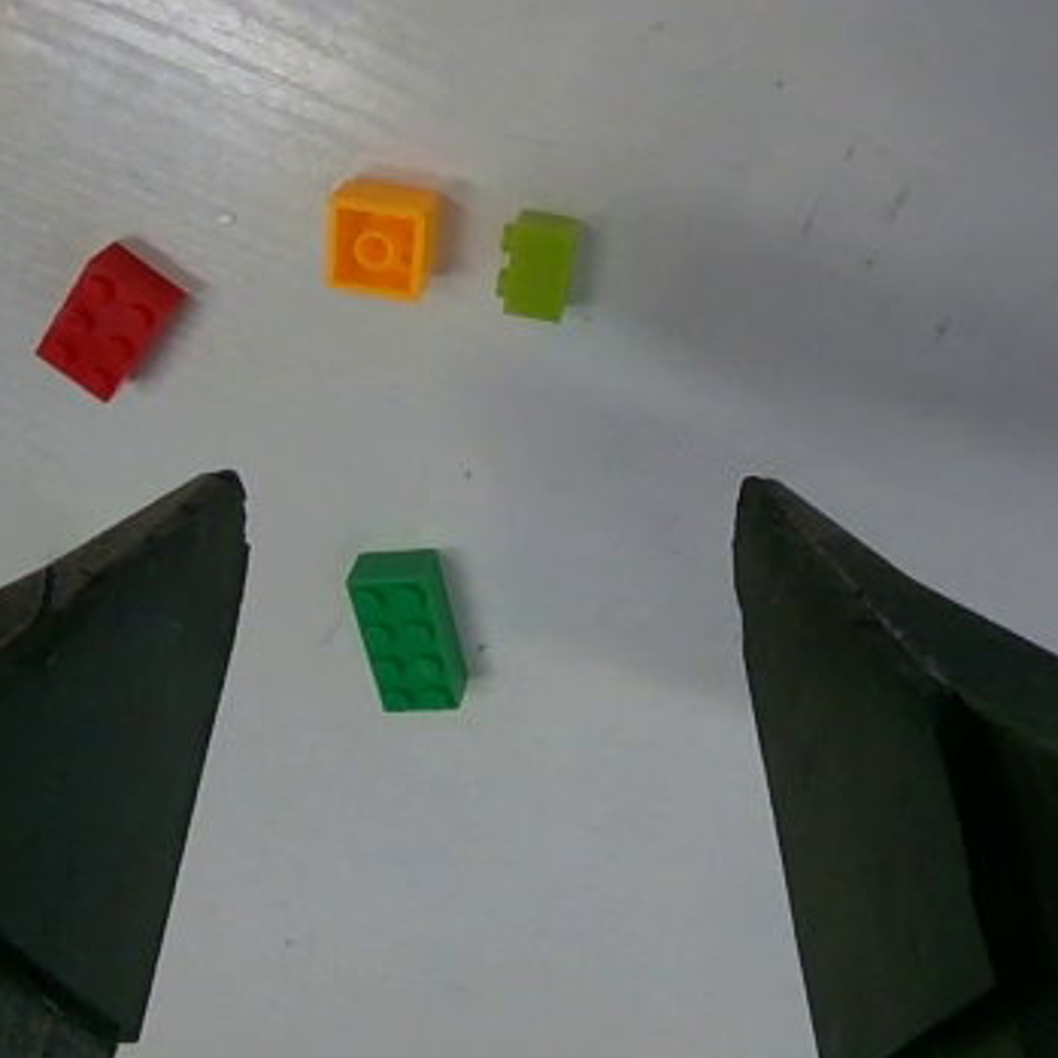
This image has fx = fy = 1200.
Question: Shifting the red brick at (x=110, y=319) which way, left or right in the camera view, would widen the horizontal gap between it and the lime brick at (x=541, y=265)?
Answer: left

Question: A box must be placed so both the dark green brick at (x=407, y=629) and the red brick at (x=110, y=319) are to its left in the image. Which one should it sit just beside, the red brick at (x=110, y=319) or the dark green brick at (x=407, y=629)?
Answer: the dark green brick

